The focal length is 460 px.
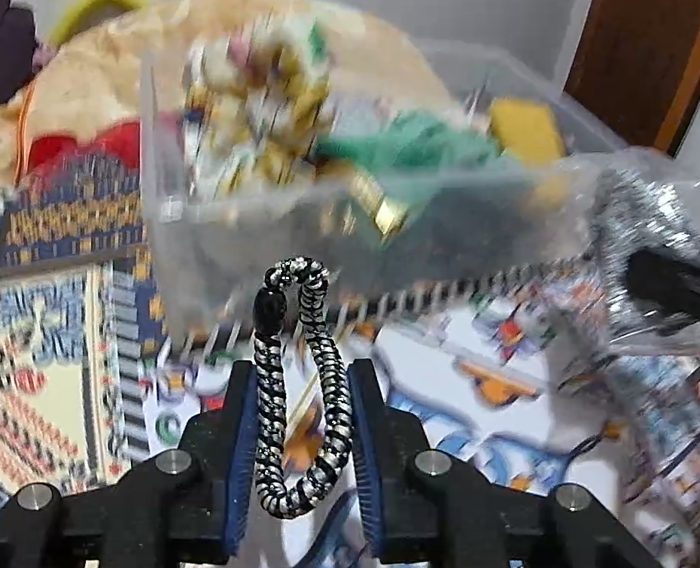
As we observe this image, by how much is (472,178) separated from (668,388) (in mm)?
172

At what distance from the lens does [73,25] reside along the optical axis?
3.609 feet

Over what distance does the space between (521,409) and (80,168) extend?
14.69 inches

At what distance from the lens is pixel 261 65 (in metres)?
0.163

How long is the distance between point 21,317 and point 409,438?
0.194 meters

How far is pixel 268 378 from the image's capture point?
0.380ft

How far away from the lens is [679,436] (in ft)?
0.628

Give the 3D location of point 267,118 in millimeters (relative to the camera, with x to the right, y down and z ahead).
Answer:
(-30, -61, 162)

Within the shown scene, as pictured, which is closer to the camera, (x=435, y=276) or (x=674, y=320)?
(x=674, y=320)

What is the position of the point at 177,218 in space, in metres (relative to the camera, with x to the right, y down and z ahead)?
(-0.054, -0.021, 0.138)

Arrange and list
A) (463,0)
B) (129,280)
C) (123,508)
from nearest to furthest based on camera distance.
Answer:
(123,508) → (129,280) → (463,0)

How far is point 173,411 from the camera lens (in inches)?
6.67

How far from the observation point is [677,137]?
109.6 cm

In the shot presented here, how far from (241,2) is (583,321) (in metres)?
0.760

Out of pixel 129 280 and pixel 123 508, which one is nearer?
pixel 123 508

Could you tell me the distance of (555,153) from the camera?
232 mm

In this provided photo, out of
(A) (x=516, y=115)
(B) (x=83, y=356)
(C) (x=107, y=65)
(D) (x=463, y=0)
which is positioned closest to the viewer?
(B) (x=83, y=356)

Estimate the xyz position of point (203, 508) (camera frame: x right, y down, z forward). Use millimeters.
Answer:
(-24, 38, 69)

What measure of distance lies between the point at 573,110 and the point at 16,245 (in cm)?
34.9

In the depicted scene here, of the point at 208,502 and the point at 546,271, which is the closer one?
the point at 208,502

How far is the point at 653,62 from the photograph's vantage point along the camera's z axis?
1571mm

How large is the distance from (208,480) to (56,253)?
0.650 ft

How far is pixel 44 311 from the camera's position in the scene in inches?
7.35
